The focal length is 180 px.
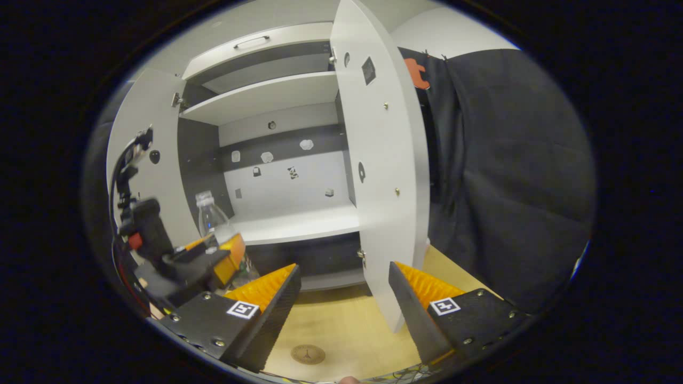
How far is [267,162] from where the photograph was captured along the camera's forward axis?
0.610m

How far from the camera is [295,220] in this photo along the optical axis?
19.71 inches

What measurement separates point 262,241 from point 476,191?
1041 millimetres

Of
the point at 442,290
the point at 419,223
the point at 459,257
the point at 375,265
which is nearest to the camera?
the point at 442,290

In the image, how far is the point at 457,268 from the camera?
538 mm

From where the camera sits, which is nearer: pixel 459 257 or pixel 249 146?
pixel 249 146

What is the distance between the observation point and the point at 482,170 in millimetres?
701

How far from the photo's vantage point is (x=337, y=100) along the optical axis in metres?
0.521

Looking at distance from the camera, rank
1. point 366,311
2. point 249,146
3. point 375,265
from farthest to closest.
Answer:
point 249,146
point 366,311
point 375,265

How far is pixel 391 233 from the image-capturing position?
8.87 inches

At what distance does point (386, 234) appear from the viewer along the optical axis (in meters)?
0.247

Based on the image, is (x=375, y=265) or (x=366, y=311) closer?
(x=375, y=265)

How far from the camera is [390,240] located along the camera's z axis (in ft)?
0.762

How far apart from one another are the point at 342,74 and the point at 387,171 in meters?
0.280

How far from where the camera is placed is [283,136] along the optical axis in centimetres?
60.0

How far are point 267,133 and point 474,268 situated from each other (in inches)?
57.98

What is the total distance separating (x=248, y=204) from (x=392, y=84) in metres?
0.680

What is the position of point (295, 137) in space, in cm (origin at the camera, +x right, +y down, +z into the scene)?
(-18.0, -25.9, 61.0)

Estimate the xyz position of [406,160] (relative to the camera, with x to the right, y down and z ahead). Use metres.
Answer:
(0.061, -0.038, 0.152)

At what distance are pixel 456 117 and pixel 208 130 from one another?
120.4 centimetres

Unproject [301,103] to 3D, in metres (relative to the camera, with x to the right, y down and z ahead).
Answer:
(-0.156, -0.404, 0.555)

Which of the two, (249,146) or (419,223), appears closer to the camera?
(419,223)

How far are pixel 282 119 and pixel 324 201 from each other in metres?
0.414
